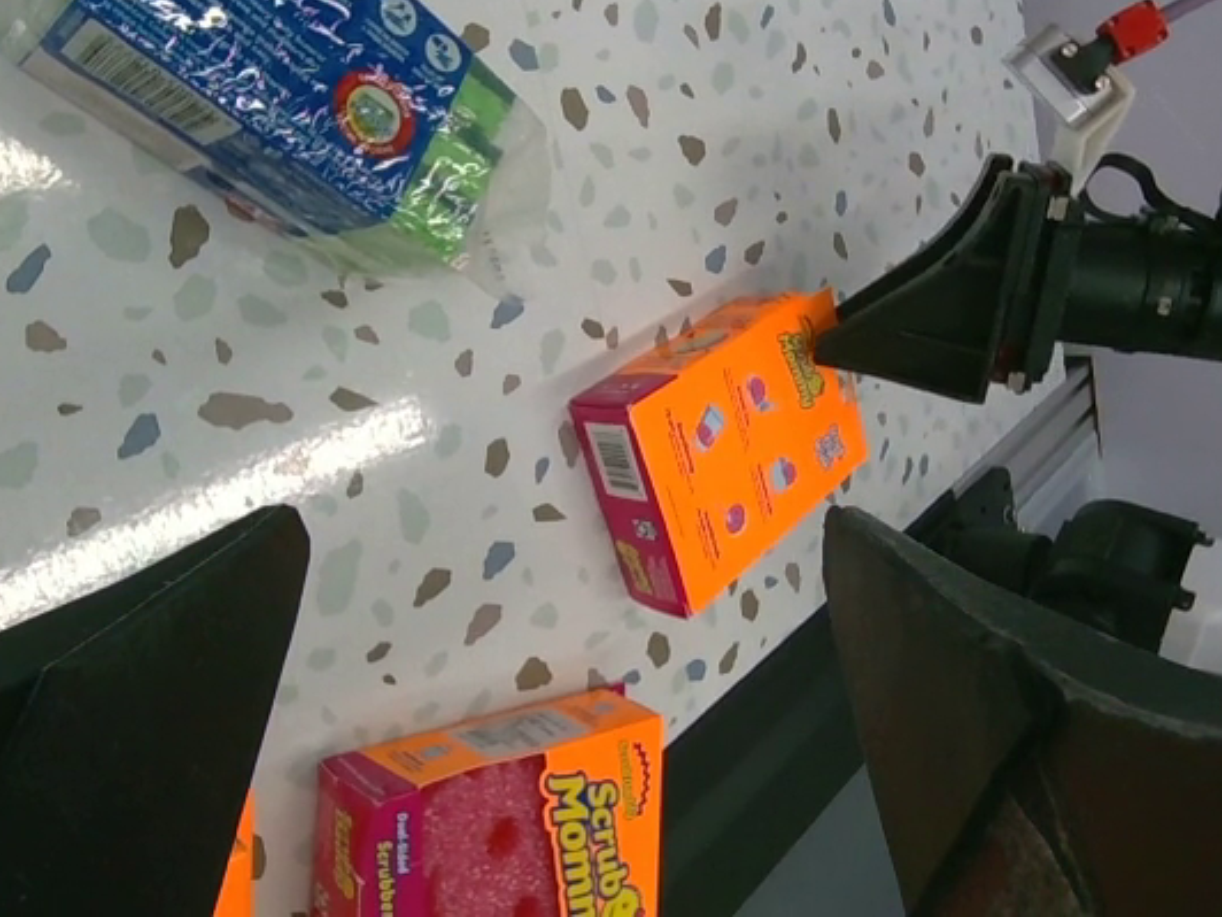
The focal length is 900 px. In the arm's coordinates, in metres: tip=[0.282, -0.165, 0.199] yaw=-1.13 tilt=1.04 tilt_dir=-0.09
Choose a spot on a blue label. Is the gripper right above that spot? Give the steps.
Blue label: pixel (230, 14)
Where the gripper would land: (198, 447)
Error right in the picture ≈ -0.017 m (measured in the arm's xy plane; from this camera angle, the point appears right of the landing spot)
Error up in the picture ≈ 0.114 m
Picture right, in the arm's axes = (cos(yaw), sin(yaw)) = (cos(-1.13), sin(-1.13)) = (0.427, -0.904)
Picture up, in the arm's axes = (-sin(yaw), cos(yaw)) = (0.904, 0.427)
Move = error right × picture right + error up × picture up = -0.017 × (0.427, -0.904) + 0.114 × (0.904, 0.427) = (0.096, 0.064) m
Goal = tip + move = (0.282, -0.165) + (0.096, 0.064) = (0.378, -0.101) m
Length of the move = √(0.096² + 0.064²) = 0.115 m
Lined up (within 0.02 m)? 0.115 ≥ 0.02, so no
